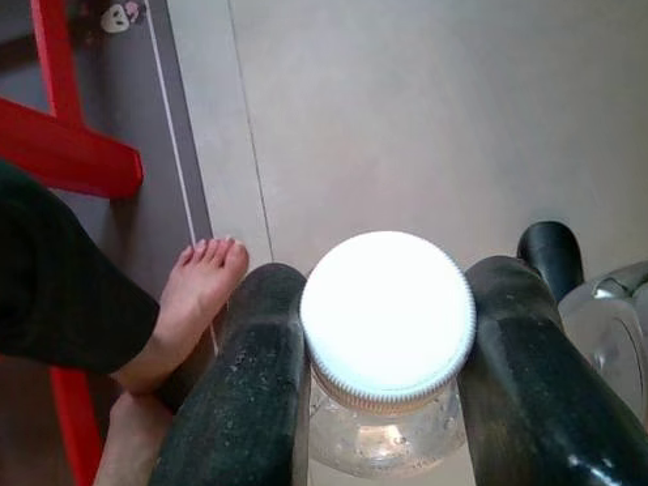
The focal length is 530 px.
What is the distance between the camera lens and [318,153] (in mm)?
706

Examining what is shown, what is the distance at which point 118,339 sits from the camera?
51.3cm

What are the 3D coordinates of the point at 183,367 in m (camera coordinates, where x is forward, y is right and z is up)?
(0.721, -0.190, -0.169)

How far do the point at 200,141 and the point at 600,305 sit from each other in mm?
569

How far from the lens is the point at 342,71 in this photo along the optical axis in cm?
70.1

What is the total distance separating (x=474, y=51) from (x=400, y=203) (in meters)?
0.20

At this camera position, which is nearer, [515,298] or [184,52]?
[515,298]

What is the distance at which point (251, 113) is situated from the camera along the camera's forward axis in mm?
732

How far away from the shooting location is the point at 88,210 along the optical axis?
2.563 ft

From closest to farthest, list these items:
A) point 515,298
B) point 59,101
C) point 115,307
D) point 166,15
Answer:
point 515,298
point 115,307
point 59,101
point 166,15

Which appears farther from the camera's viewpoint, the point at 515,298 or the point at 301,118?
the point at 301,118

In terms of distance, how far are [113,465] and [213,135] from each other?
436mm

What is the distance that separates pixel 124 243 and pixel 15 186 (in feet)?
1.36

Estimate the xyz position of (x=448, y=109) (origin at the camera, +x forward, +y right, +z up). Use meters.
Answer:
(0.664, 0.154, 0.165)

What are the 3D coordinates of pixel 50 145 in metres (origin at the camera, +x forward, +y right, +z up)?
(0.600, -0.300, 0.106)

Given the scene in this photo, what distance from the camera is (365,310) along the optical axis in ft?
0.27

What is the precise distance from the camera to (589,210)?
61.8cm

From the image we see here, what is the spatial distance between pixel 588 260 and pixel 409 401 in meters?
0.61

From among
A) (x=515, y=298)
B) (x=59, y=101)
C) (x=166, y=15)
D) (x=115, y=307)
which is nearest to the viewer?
(x=515, y=298)

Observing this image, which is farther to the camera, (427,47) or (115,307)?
(427,47)

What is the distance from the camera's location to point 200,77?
0.75 meters

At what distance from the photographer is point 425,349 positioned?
78 millimetres
